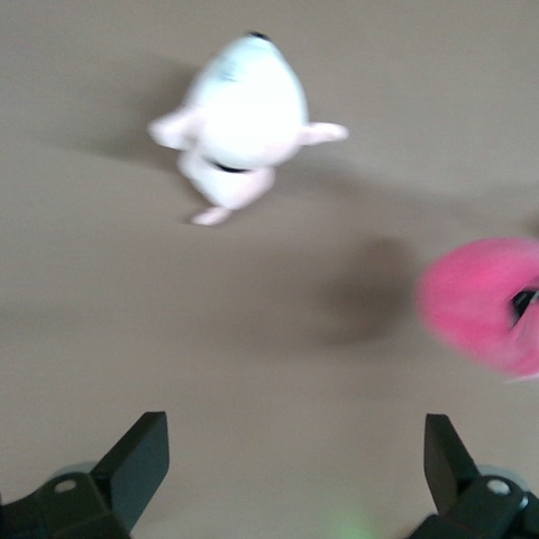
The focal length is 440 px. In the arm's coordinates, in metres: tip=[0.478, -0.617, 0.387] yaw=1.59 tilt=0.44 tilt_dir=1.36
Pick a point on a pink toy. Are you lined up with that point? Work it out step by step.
Pink toy: at (508, 292)
Where the gripper would land: (175, 273)
Gap right in the image ≈ 0.270 m
Gap up in the image ≈ -0.005 m
Image right, in the arm's axes = (cos(yaw), sin(yaw)) = (cos(1.59), sin(1.59)) = (-0.019, 1.000)
Image up, in the arm's axes = (-sin(yaw), cos(yaw)) = (-1.000, -0.019)
Move = gap right * image right + gap up * image up = 0.270 * (-0.019, 1.000) + (-0.005) * (-1.000, -0.019) = (0.000, 0.270) m
New position = tip + move = (0.478, -0.617) + (0.000, 0.270) = (0.478, -0.347) m
Length of the move = sqrt(0.000^2 + 0.270^2) = 0.270 m
Lined up (within 0.02 m)? 0.270 >= 0.02, so no
